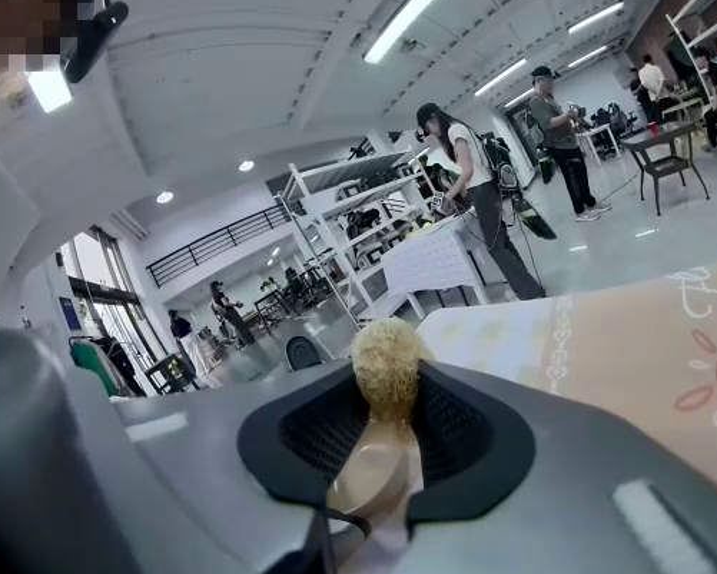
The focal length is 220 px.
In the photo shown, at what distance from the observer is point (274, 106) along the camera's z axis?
1.996 meters

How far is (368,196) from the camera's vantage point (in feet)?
7.948

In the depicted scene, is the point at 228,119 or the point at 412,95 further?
the point at 412,95

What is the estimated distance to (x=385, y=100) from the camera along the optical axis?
2811 millimetres

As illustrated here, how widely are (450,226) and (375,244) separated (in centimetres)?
122.6

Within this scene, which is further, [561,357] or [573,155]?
[573,155]

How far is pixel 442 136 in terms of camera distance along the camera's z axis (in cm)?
112.1

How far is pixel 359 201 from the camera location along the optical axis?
8.006 ft

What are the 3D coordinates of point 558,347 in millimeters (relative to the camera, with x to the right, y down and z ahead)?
(202, 71, 167)

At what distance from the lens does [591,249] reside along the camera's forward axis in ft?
3.935

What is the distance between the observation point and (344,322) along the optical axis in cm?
262.2

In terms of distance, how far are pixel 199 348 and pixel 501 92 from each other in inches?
348.87

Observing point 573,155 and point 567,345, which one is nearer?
point 567,345

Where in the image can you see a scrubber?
(387, 367)

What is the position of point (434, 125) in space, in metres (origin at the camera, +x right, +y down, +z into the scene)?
(0.468, -1.045, 1.105)

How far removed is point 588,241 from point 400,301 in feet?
6.658

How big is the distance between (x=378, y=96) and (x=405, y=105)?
88.1 cm

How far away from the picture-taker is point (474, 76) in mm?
2643
